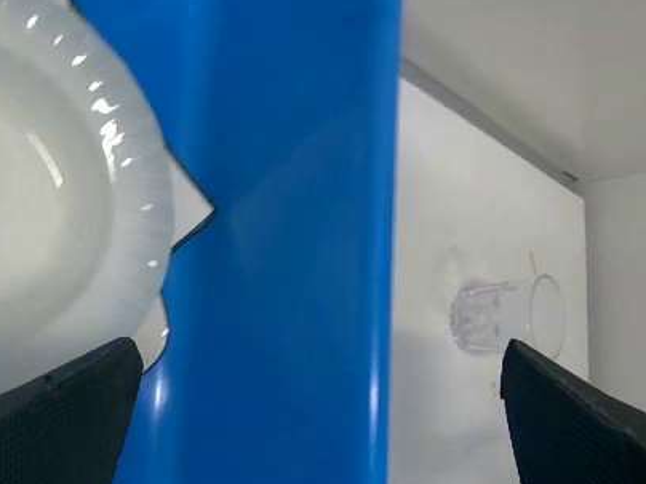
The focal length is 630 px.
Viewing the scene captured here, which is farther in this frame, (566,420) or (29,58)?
(29,58)

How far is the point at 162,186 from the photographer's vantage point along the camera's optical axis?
308 mm

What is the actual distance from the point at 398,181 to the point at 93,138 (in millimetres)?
339

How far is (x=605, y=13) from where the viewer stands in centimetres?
53.6

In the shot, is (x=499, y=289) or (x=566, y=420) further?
(x=499, y=289)

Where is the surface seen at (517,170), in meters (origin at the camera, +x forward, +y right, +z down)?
(0.780, 0.242, -0.089)

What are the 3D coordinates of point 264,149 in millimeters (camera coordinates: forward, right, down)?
(363, -33, -52)

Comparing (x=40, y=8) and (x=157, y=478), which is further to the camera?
(x=157, y=478)

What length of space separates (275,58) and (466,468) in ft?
1.477

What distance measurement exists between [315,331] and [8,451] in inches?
9.01

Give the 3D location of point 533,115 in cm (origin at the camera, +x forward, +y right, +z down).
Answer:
(74.9, 25.1, -15.0)

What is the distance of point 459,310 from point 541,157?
0.324 m

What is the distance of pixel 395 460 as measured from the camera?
1.743ft

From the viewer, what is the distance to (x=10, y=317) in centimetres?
26.3

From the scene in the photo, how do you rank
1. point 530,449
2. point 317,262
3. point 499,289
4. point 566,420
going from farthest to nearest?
point 499,289 → point 317,262 → point 530,449 → point 566,420

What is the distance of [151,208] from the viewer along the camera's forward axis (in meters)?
0.304

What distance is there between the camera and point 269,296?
339 millimetres

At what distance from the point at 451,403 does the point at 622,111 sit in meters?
0.397

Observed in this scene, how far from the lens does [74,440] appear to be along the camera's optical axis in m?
0.112

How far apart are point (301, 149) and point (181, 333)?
0.429 ft

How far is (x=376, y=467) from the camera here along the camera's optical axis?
0.285 meters

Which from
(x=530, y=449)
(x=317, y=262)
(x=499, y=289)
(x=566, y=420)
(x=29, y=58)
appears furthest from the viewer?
(x=499, y=289)

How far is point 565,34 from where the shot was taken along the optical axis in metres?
0.572
